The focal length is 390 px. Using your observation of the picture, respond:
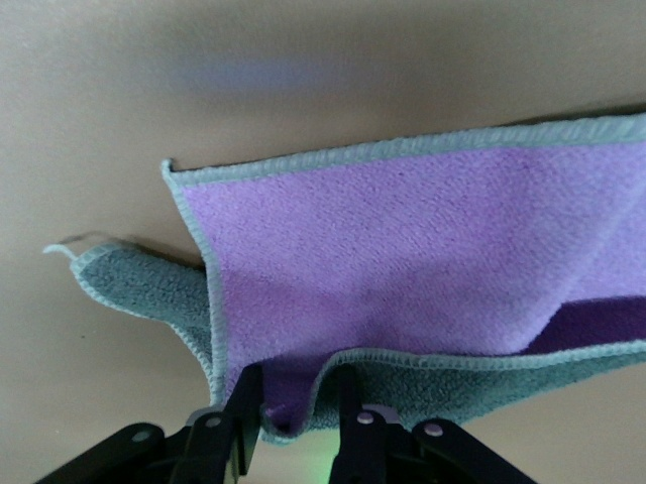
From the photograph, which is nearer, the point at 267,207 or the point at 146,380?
the point at 267,207

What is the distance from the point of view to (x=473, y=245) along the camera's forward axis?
0.122 meters

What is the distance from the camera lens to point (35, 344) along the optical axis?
22.0 cm

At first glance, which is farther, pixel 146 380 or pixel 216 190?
pixel 146 380

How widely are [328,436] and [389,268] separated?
161mm

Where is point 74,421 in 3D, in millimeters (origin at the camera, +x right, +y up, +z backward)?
(-179, -127, -275)

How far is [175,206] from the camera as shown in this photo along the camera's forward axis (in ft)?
0.484

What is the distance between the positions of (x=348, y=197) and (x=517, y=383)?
87 mm

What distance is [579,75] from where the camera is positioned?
10.3 cm

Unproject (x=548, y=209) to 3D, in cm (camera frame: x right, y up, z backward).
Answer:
(6.4, 1.0, -11.1)

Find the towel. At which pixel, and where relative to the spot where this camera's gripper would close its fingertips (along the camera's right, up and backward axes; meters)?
[404, 272], offset (0.037, 0.050, 0.034)

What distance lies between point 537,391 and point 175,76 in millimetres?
160

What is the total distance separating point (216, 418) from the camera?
0.384 ft

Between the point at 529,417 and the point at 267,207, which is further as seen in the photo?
the point at 529,417

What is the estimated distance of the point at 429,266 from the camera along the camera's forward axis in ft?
0.419

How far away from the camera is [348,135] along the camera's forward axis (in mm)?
120

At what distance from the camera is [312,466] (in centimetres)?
26.9

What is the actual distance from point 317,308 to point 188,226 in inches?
2.13
